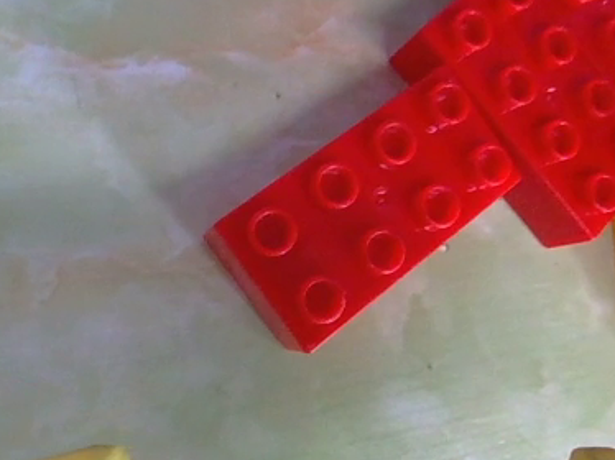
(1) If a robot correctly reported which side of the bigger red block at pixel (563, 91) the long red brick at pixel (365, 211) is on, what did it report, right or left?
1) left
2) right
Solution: 1
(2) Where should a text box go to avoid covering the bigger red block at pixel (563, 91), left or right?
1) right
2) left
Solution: 2
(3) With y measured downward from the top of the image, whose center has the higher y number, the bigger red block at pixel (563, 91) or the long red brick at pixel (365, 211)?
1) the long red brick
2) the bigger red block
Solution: 1
